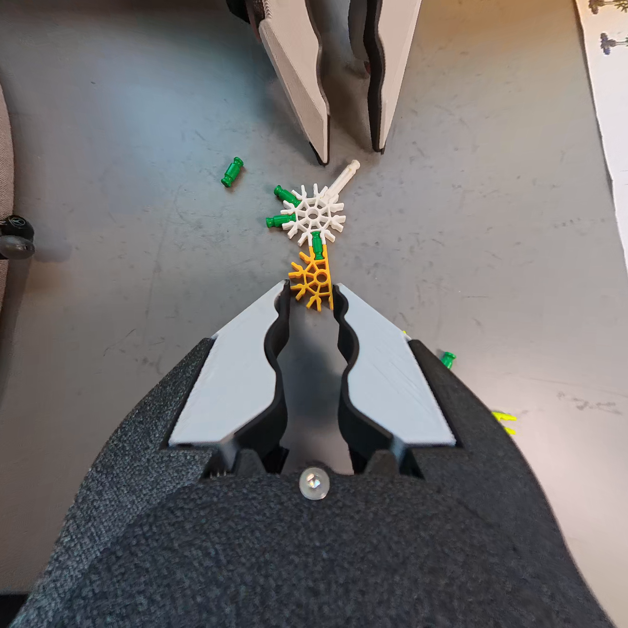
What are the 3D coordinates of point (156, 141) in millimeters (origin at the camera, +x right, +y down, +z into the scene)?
(-98, -107, 163)

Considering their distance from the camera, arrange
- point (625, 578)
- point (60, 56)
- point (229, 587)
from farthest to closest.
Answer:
point (60, 56), point (625, 578), point (229, 587)

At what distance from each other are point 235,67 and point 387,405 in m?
0.220

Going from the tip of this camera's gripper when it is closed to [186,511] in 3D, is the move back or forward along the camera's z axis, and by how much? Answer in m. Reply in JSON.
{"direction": "back", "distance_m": 0.105}

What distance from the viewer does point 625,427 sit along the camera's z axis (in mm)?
149

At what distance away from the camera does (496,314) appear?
0.156 metres

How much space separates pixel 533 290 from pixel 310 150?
0.526ft

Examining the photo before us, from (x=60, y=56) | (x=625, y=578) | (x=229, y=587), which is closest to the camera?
(x=229, y=587)

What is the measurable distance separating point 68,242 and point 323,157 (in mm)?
158

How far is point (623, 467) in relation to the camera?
147 millimetres

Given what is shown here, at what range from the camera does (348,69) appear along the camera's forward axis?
172 millimetres

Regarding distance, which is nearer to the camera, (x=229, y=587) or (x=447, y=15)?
(x=229, y=587)

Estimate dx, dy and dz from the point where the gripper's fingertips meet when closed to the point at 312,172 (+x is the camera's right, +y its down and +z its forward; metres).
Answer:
(-0.001, -0.073, 0.011)

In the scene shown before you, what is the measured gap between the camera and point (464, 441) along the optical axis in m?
0.063

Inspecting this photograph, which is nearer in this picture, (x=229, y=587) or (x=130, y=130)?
(x=229, y=587)

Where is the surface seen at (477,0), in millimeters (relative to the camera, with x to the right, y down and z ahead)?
(111, -213, 179)

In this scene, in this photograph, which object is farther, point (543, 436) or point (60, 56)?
point (60, 56)

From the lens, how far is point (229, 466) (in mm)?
65

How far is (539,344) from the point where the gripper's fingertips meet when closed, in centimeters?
13.6

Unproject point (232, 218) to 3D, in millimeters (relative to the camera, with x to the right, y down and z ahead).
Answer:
(-49, -58, 159)

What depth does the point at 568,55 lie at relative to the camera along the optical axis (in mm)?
176

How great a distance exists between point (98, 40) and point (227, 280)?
181mm

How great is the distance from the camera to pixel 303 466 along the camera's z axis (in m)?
0.144

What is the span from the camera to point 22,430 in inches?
5.62

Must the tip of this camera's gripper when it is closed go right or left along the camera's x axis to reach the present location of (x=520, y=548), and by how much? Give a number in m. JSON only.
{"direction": "right", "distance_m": 0.037}

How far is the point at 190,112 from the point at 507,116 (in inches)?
7.99

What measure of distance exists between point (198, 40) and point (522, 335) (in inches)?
10.83
